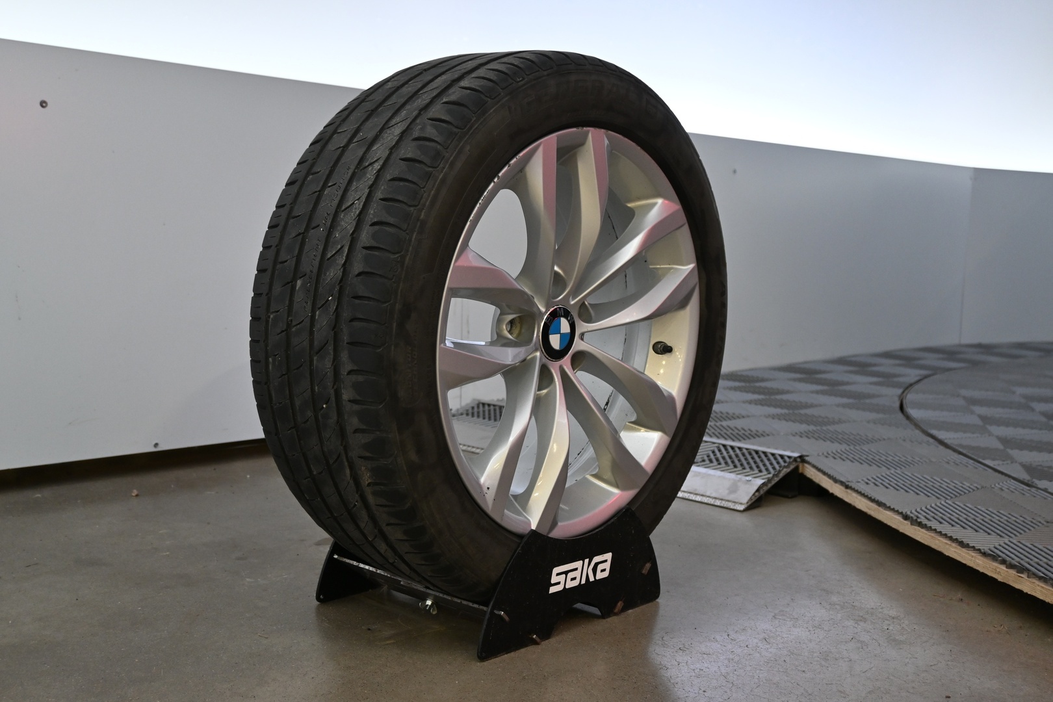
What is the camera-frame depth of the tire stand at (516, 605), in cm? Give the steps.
Opposite edges: (316, 599), (655, 558)
True size across the line of sight ≈ 44.6 cm
Apparent size = sqrt((655 - 316)^2 + (599 - 558)^2) = 341 px
Focal length ≈ 1140 px
Depth = focal length * true size / apparent size = 1140 * 44.6 / 341 = 149.1 cm
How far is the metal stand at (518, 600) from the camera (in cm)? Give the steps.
Opposite edges: (316, 600), (657, 560)
True size across the line of sight ≈ 44.8 cm
Apparent size = sqrt((657 - 316)^2 + (600 - 560)^2) = 343 px
Depth = focal length * true size / apparent size = 1140 * 44.8 / 343 = 148.9 cm
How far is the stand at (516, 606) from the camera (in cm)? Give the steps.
Opposite edges: (318, 602), (658, 563)
True size across the line of sight ≈ 44.6 cm
Apparent size = sqrt((658 - 318)^2 + (602 - 563)^2) = 342 px
Depth = focal length * true size / apparent size = 1140 * 44.6 / 342 = 148.7 cm
